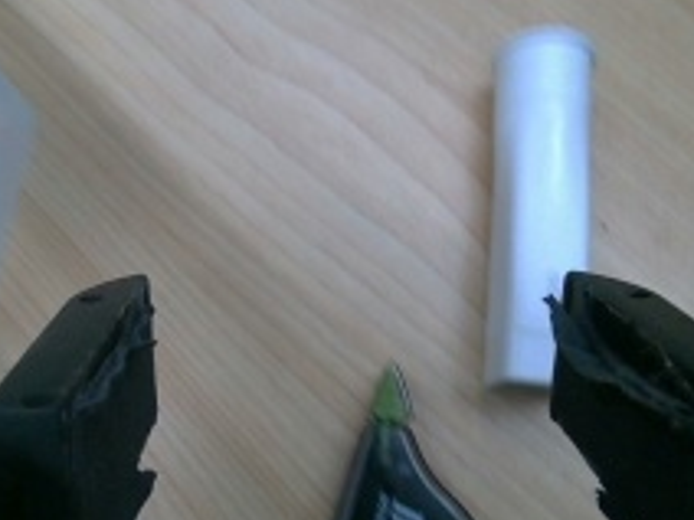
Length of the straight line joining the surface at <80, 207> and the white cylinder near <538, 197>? Estimated: 11 centimeters.
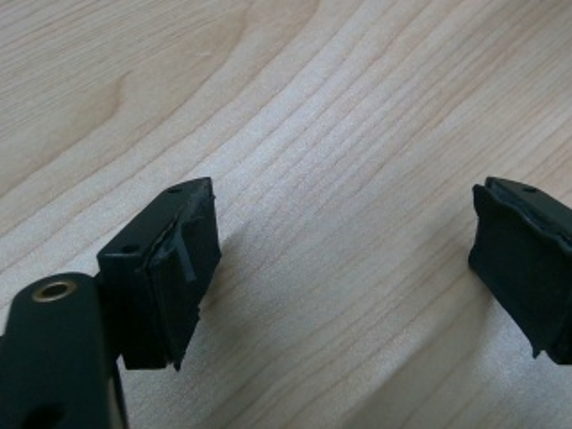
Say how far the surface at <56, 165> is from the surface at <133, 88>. 3 centimeters or so.
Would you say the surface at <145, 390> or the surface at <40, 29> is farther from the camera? The surface at <40, 29> is deeper.
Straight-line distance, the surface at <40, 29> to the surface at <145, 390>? Close to 13 centimeters.
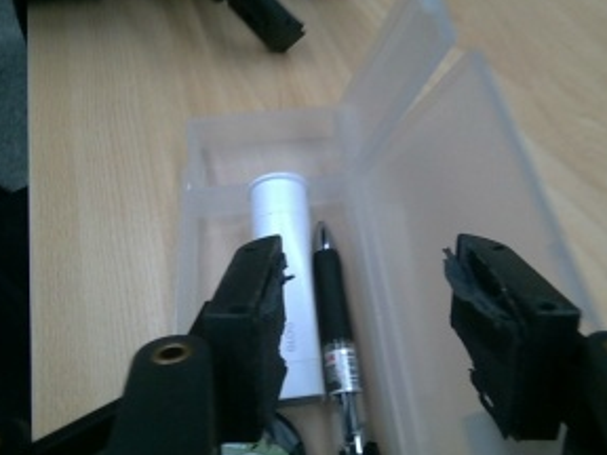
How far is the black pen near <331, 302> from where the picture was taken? It's 17 centimeters away.
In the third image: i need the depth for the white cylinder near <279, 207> Close to 19 centimeters.
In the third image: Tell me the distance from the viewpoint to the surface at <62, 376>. It's about 18 centimeters away.
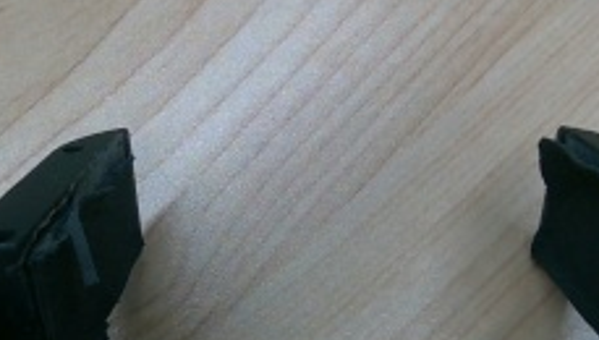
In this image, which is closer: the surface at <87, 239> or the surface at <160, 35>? The surface at <87, 239> is in front.
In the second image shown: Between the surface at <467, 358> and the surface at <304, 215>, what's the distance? Roughly 6 centimeters.
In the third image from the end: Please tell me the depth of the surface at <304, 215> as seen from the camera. The depth is 11 centimeters.
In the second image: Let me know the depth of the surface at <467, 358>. 9 centimeters or so.
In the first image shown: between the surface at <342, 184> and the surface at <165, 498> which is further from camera The surface at <342, 184>.
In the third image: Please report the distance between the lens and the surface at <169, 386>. Around 6 centimeters.
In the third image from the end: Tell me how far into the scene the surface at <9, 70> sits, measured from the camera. The depth is 14 centimeters.
